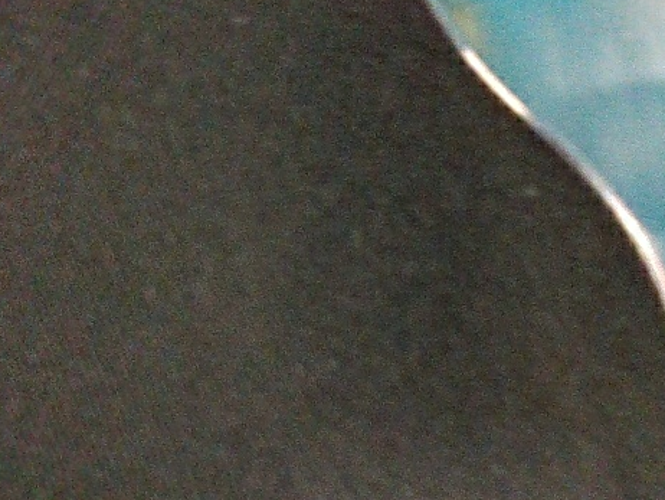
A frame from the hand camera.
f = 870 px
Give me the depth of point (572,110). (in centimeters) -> Estimated at 7.2cm.
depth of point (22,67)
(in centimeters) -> About 7.7cm.
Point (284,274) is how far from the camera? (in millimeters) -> Its depth is about 74mm.
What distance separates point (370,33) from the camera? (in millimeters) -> Estimated at 74mm.
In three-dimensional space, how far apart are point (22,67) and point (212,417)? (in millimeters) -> About 34mm, straight-line.
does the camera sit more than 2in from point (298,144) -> Yes
